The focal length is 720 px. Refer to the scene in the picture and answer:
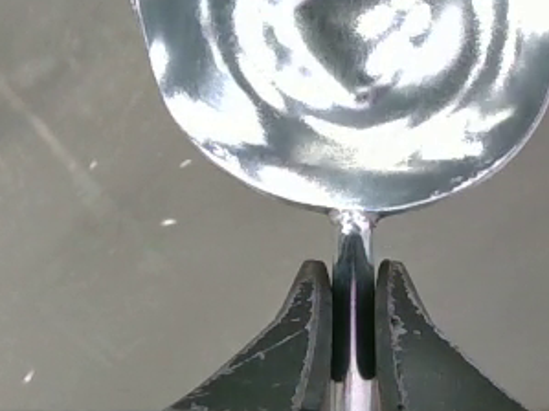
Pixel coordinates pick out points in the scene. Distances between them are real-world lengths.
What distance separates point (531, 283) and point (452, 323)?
33 mm

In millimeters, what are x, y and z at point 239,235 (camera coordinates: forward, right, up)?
(249, -11, -10)

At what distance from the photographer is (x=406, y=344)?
97 millimetres

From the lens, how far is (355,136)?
0.12 m

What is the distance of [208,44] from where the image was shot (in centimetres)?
11.6

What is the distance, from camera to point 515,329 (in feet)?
0.85

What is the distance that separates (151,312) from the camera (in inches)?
10.06

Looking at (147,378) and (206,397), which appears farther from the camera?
(147,378)

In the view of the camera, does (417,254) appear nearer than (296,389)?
No

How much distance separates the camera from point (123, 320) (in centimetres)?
25.6

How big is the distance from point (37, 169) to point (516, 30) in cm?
17.5

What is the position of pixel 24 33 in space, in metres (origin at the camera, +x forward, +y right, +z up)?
(0.233, -0.077, 0.053)

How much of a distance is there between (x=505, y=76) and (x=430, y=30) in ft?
0.05

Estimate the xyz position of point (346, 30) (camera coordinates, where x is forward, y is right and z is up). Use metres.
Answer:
(0.113, 0.011, 0.028)

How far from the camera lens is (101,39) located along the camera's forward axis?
9.21 inches

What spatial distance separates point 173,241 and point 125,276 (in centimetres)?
2.0

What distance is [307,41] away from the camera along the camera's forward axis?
11.4 centimetres

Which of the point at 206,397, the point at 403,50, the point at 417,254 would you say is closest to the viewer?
the point at 206,397

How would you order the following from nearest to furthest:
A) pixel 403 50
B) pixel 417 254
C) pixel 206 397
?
pixel 206 397 < pixel 403 50 < pixel 417 254

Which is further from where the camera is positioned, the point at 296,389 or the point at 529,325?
the point at 529,325

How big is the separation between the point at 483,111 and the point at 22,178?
0.563 feet

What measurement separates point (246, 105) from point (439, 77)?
32 millimetres

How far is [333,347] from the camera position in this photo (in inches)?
3.87
